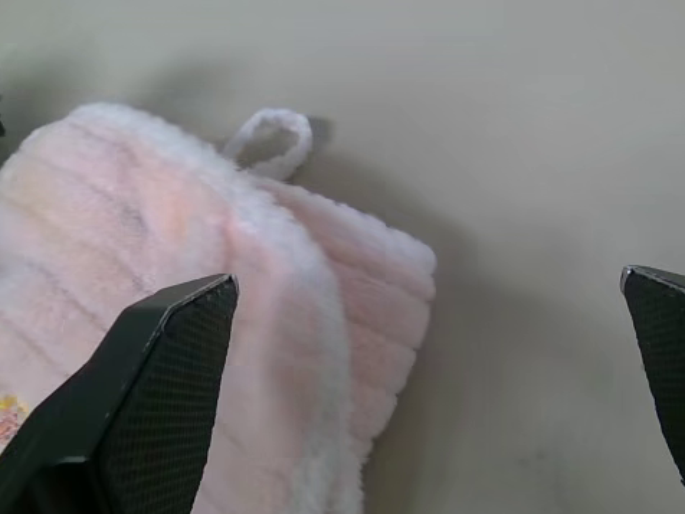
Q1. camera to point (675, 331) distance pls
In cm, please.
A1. 8.2 centimetres from the camera.

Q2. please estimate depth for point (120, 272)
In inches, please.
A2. It's 5.9 inches away.

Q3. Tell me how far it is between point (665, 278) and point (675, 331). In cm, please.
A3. roughly 0.9 centimetres

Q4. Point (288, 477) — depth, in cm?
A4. Looks like 11.3 centimetres.

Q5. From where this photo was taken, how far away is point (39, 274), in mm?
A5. 154 millimetres or so.

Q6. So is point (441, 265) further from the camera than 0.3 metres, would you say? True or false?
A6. False.

